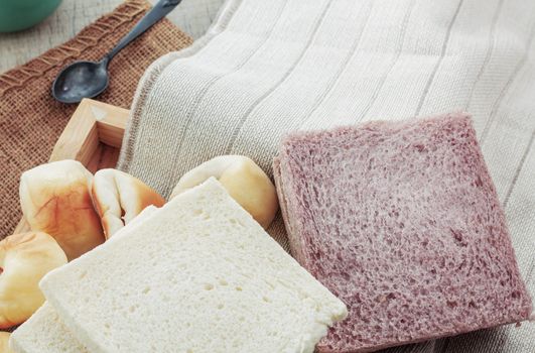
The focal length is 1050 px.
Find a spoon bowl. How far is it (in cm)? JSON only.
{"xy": [81, 82], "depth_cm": 71.4}
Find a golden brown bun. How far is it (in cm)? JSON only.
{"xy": [237, 185], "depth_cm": 56.6}
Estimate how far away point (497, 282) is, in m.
0.536
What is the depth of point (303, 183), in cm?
55.1
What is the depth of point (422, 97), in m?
0.607
